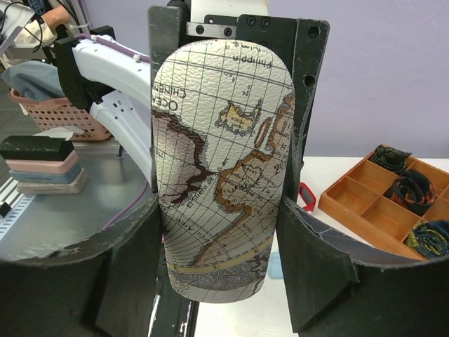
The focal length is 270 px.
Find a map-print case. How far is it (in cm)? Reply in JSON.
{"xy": [221, 126], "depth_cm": 10.6}
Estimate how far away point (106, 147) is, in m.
0.865
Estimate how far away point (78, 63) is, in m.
0.412
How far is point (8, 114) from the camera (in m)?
2.380
